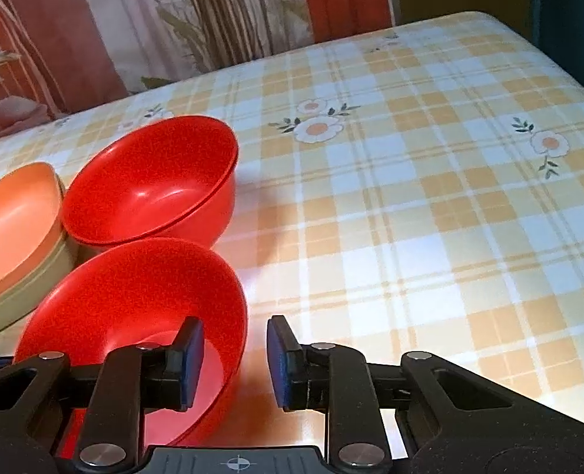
camera to the table at (460, 224) longer than camera to pixel (39, 395)?
A. Yes B. No
-> A
How far is pixel (573, 97) from where the picture was taken?
A. 14.6 centimeters B. 60.8 centimeters C. 29.8 centimeters
-> C
From this vantage point, how far off is pixel (536, 126)?
A. 28.6 centimeters B. 8.5 centimeters C. 15.6 centimeters
-> A
